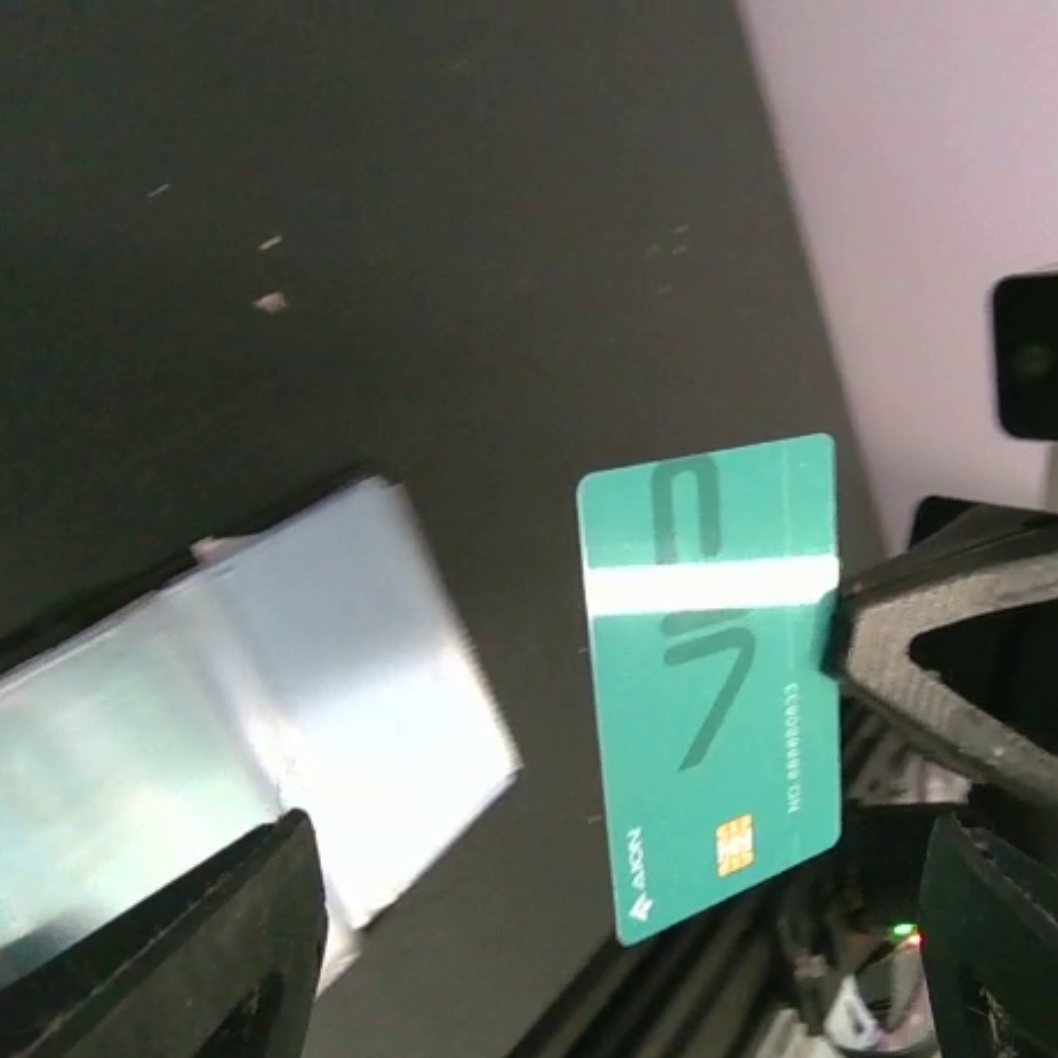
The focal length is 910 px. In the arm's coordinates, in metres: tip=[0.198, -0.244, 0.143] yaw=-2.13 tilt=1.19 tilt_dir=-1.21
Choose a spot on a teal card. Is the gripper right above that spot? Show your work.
Teal card: pixel (711, 547)
Where the gripper would land: (38, 889)
Error right in the image ≈ 0.042 m
Error up in the image ≈ 0.055 m
Image right, in the arm's axes = (cos(yaw), sin(yaw)) = (cos(-2.13), sin(-2.13)) = (-0.531, -0.848)
Image up, in the arm's axes = (-sin(yaw), cos(yaw)) = (0.848, -0.531)
Move = error right × image right + error up × image up = 0.042 × (-0.531, -0.848) + 0.055 × (0.848, -0.531) = (0.024, -0.065) m
Target = tip + move = (0.198, -0.244) + (0.024, -0.065) = (0.222, -0.309) m
Length of the move = √(0.024² + (-0.065)²) = 0.069 m
Lined up (within 0.02 m)? 0.069 ≥ 0.02, so no
